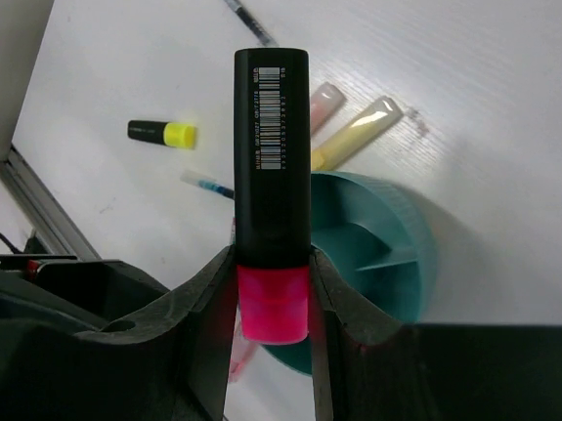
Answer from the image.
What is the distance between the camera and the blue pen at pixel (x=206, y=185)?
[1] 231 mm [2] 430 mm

[2]

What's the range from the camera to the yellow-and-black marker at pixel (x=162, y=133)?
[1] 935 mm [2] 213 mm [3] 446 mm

[3]

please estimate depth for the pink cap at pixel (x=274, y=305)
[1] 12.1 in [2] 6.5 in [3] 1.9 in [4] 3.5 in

[4]

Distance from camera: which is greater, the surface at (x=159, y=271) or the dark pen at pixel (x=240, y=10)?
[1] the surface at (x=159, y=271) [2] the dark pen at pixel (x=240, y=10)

[1]

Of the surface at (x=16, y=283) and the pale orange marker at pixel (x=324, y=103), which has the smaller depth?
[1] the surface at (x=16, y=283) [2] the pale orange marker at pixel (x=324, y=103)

[1]

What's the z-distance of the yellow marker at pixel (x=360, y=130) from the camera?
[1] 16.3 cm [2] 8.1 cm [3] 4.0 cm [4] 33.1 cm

[4]

